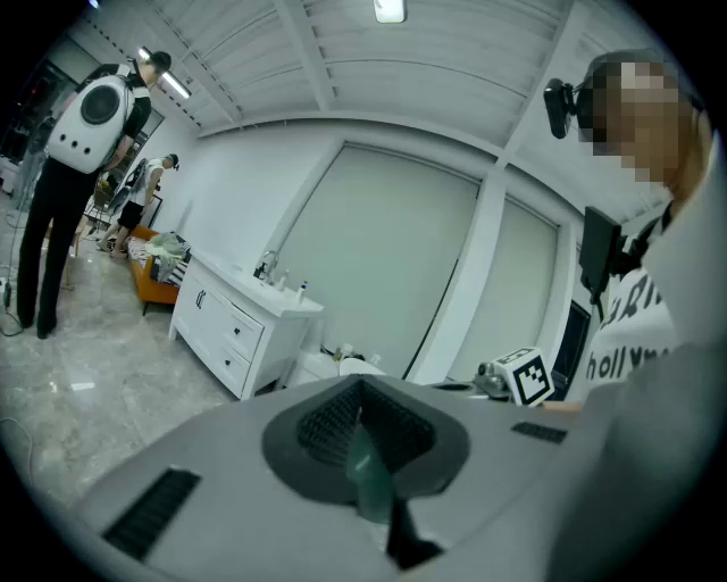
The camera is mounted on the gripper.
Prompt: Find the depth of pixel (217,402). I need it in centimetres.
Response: 75.9

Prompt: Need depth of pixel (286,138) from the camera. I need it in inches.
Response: 65.0

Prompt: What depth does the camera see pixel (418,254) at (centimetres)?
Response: 139.9

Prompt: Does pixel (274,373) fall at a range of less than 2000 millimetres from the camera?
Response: Yes.

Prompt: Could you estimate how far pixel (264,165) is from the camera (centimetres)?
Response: 162.6

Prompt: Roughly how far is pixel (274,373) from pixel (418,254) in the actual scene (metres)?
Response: 1.435

